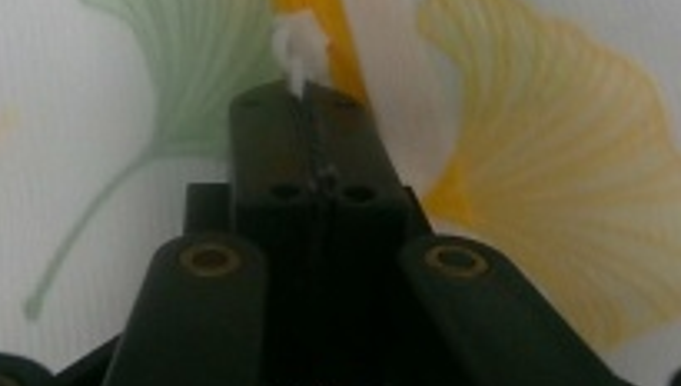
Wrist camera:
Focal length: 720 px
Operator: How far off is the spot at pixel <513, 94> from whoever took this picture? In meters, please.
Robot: Approximately 0.135 meters.
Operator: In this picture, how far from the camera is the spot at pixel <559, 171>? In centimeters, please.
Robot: Its depth is about 12.6 centimeters.
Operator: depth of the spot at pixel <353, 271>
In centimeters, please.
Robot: It's 7.9 centimeters away.
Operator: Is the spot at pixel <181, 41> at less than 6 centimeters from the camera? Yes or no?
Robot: No.
